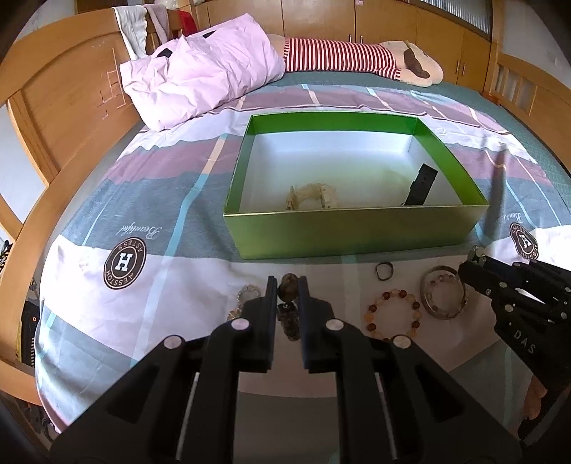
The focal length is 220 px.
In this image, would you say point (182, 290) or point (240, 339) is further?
point (182, 290)

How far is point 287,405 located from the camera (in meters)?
0.137

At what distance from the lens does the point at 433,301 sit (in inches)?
7.02

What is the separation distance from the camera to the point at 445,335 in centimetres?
15.4

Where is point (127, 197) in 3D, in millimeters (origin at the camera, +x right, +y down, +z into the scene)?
(-279, -52, 315)

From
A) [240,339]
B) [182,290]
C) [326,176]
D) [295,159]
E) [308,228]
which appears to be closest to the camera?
[240,339]

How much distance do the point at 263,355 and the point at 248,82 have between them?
0.693 metres

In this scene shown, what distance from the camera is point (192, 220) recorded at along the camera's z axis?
27.0cm

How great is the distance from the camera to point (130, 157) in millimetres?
405

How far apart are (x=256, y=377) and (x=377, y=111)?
1.913 feet

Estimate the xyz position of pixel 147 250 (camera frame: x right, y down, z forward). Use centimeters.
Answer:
(-17.8, 3.0, 24.4)

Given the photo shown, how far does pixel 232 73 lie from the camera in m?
0.501

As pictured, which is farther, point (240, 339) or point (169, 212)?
point (169, 212)

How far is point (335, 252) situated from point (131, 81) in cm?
66.8

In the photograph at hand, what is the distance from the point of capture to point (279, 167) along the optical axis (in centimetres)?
32.3

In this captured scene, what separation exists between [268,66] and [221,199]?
58.6 cm

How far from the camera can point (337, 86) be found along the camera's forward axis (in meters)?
0.583
